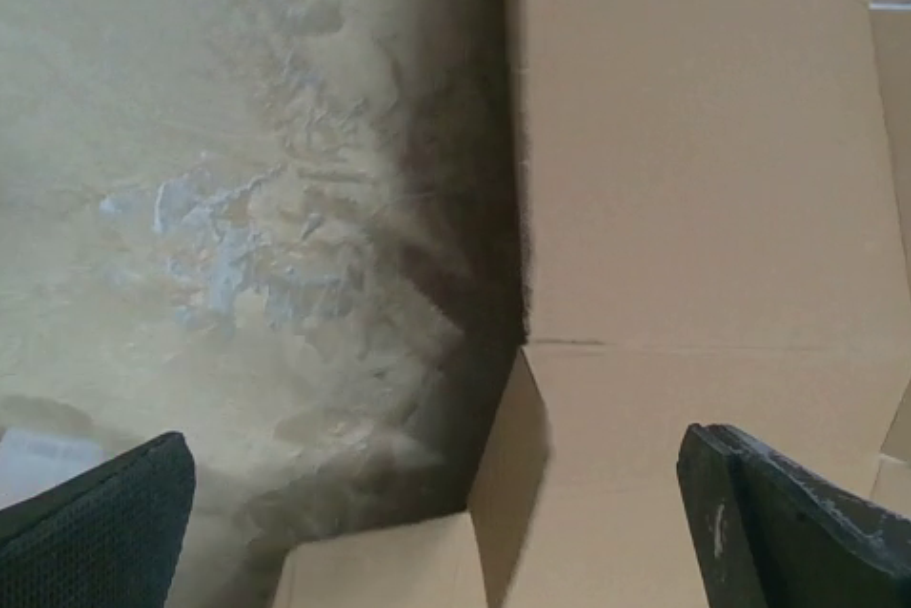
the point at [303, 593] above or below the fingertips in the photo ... below
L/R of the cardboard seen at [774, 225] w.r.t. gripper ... right
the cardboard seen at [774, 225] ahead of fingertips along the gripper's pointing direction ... 7.2 inches
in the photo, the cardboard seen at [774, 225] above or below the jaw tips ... above
